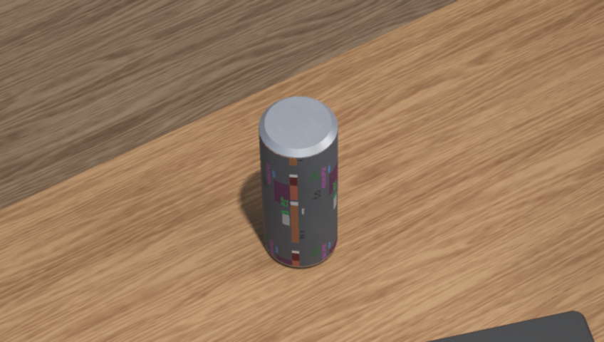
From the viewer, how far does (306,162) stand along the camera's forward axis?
1.259m

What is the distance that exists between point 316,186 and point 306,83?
0.647ft

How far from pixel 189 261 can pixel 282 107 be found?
154mm

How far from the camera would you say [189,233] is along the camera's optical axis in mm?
1378

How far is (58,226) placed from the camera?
1383mm

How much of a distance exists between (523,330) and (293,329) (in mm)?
160

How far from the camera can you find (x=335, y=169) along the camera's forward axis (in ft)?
4.244

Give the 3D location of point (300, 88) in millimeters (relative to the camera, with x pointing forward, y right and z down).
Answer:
(1461, -1, -63)

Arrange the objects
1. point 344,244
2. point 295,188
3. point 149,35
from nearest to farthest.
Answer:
point 295,188
point 344,244
point 149,35

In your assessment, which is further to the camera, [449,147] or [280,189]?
[449,147]

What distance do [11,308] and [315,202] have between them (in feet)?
0.758

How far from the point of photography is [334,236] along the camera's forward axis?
1.350 meters

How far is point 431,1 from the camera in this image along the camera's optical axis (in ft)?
8.150

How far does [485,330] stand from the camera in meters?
1.309

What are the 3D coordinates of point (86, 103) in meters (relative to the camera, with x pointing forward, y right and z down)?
(2.385, -0.271, -0.085)

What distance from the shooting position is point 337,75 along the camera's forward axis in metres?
1.469

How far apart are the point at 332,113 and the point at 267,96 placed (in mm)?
189

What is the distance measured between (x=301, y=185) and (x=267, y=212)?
55 millimetres

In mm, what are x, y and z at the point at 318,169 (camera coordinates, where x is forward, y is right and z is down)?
(1270, 11, -1)

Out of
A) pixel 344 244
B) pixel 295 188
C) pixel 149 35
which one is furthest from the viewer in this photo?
pixel 149 35

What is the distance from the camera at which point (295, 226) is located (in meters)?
1.315

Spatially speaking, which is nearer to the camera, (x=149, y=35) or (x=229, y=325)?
(x=229, y=325)

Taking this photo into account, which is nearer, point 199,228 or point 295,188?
point 295,188
